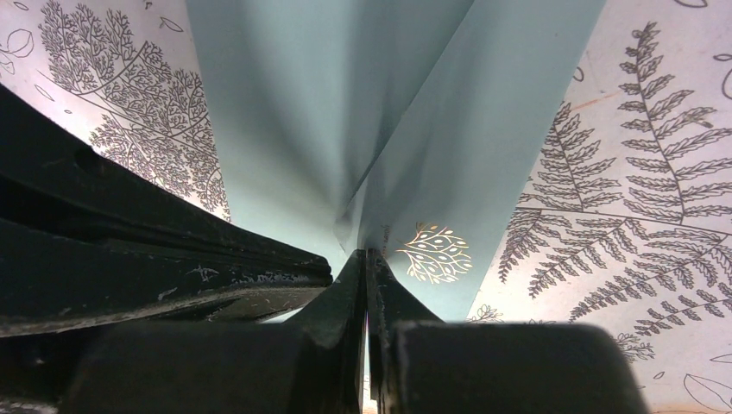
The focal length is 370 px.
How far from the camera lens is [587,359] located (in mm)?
31

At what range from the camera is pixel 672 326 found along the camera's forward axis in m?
0.126

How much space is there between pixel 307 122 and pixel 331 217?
39 millimetres

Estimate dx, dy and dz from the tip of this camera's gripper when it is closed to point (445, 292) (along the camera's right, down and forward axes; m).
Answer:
(0.031, 0.014, 0.001)

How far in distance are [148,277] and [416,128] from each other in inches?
3.09

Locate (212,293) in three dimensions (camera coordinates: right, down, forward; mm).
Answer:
(-39, 21, 93)

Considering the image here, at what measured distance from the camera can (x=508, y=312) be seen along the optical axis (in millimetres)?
148

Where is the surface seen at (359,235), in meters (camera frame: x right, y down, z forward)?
(-0.004, 0.009, 0.145)

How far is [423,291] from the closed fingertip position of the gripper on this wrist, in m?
0.027

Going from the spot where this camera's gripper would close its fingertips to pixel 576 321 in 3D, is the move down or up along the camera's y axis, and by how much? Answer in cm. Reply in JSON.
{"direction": "down", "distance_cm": 2.3}

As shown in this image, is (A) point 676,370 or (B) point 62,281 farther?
(A) point 676,370

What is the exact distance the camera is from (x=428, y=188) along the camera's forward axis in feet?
0.397

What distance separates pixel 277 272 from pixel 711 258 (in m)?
0.127

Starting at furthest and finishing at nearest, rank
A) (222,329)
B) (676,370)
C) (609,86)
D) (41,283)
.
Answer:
(676,370), (609,86), (41,283), (222,329)

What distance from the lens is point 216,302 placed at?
0.327ft

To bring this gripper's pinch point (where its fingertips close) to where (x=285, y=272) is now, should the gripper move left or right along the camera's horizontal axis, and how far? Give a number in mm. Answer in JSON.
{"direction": "left", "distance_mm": 25}

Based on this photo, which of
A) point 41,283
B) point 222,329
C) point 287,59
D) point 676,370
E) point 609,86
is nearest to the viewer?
point 222,329

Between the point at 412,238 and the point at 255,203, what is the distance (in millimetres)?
68

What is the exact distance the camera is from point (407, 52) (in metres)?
0.098

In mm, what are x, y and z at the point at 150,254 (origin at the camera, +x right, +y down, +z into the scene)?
(-49, 10, 83)

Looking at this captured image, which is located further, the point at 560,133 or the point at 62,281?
the point at 560,133

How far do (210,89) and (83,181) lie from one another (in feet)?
0.203

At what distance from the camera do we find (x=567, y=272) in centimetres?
12.6

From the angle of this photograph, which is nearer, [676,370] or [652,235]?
[652,235]

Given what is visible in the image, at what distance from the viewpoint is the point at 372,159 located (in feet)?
0.398

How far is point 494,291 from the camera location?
0.470 ft

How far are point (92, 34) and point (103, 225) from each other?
9.4 cm
